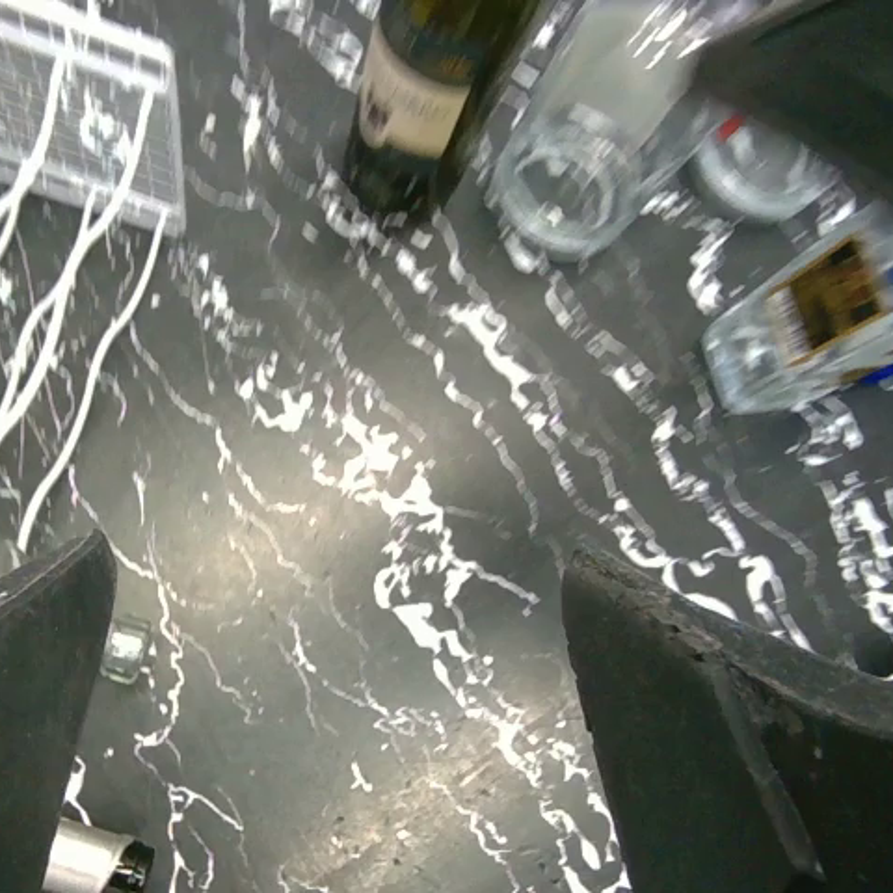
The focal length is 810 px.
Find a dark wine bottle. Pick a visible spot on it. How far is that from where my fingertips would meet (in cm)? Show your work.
Where the fingertips would meet: pixel (331, 550), depth ~ 14.9 cm
Dark wine bottle: pixel (443, 41), depth ~ 36.5 cm
Forward = object depth - fingertip depth = 36.5 - 14.9 = 21.6 cm
Right of the fingertips ~ 4.8 cm
Down from the fingertips ~ -20.6 cm
Total distance = sqrt(forward**2 + right**2 + down**2) = sqrt(21.6**2 + 4.8**2 + (-20.6)**2) = 30.2 cm
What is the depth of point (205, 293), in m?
0.467
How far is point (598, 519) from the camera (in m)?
0.466
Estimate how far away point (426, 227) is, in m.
0.501
